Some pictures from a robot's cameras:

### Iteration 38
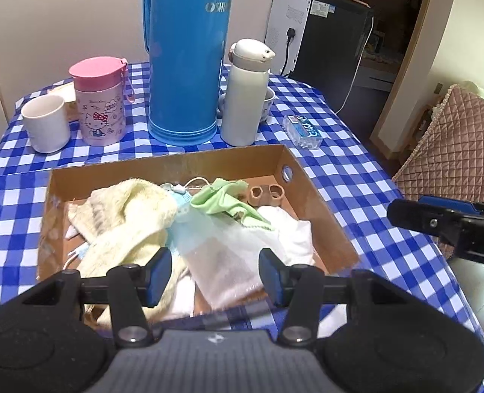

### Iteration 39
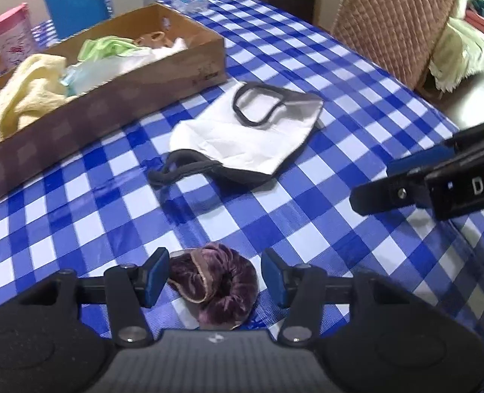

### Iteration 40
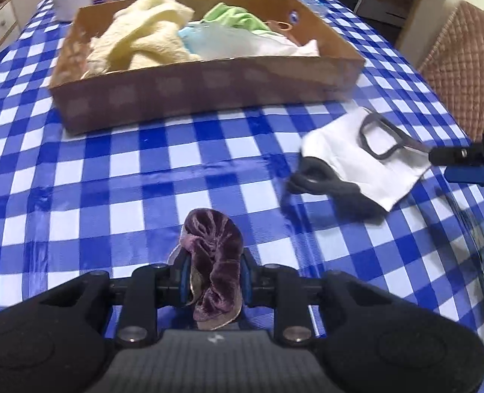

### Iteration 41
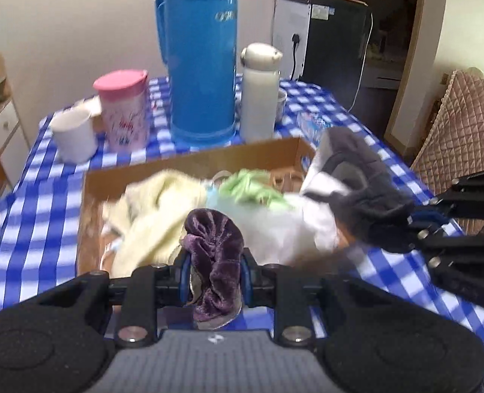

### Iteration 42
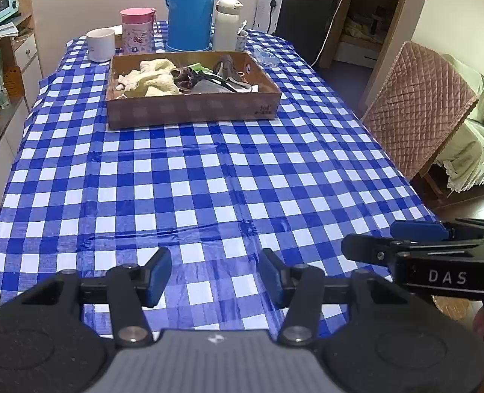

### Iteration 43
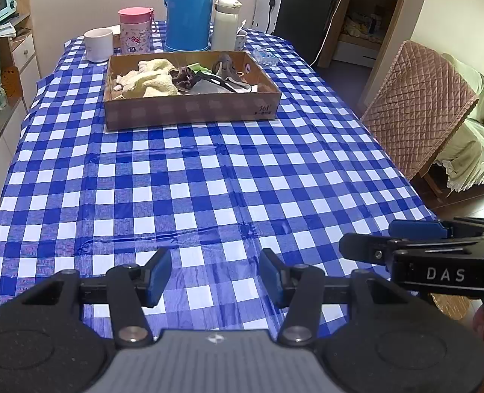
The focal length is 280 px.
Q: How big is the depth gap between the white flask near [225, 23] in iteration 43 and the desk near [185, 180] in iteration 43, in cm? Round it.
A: 22 cm.
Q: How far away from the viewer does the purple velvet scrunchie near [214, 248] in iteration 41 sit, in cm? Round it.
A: 14 cm.
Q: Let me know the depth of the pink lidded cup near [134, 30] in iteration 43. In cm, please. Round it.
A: 61 cm.
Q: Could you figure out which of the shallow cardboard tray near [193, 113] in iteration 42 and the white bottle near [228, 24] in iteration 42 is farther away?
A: The white bottle.
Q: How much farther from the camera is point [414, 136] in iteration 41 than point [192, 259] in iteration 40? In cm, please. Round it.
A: 174 cm.
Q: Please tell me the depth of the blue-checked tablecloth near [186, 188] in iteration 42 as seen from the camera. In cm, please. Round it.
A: 42 cm.
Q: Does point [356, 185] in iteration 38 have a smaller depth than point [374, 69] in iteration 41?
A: Yes.
